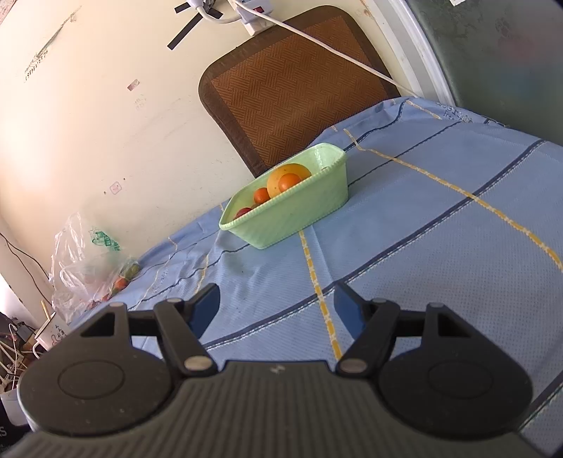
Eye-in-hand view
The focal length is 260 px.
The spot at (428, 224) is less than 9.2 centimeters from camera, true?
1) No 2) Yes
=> 1)
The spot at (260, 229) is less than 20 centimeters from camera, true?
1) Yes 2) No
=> 2)
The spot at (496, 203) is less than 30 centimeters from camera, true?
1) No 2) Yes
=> 2)
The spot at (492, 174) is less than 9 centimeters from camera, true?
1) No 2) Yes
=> 1)
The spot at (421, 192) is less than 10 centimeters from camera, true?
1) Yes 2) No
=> 2)
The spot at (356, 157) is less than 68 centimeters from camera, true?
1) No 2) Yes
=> 2)
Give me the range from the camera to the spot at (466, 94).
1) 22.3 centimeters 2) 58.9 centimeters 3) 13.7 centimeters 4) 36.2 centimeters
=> 4)
